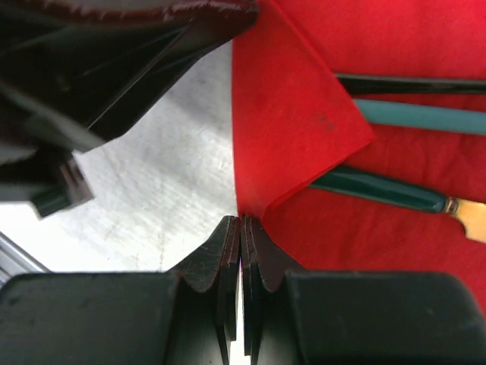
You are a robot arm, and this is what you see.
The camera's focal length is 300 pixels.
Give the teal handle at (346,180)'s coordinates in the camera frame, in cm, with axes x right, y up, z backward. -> (4.5, 0.0, -12.8)
